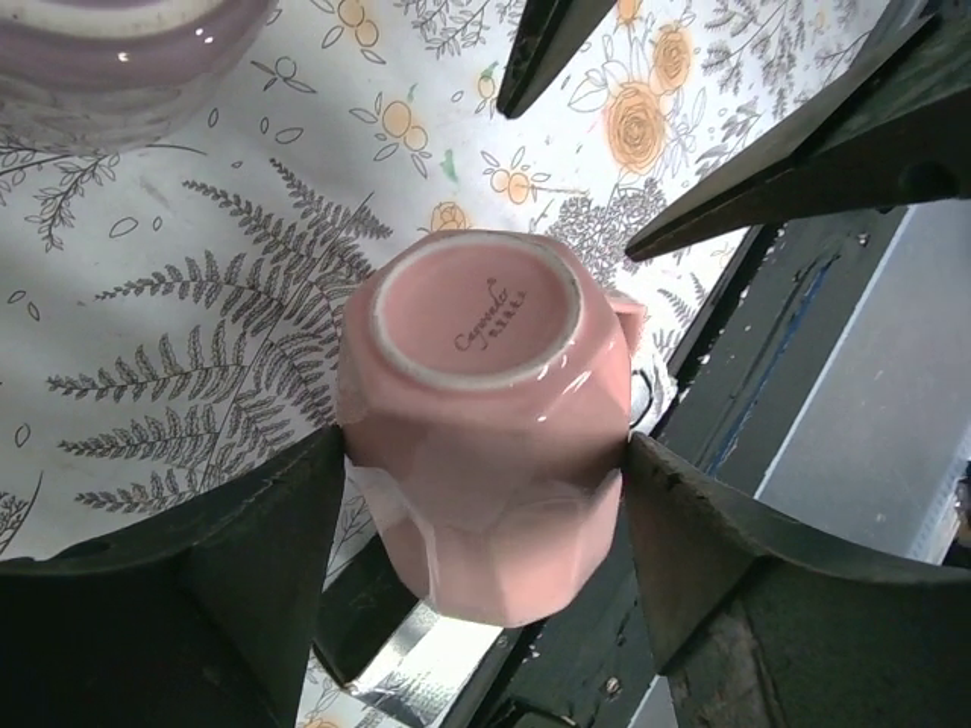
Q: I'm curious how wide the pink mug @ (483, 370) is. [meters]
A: 0.068 m
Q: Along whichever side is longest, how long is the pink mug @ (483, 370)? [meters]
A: 0.109 m
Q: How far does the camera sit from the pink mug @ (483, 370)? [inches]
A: 4.8 in
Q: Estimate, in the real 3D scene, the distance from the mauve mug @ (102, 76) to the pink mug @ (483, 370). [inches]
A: 3.4 in
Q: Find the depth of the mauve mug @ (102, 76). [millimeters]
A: 102 mm
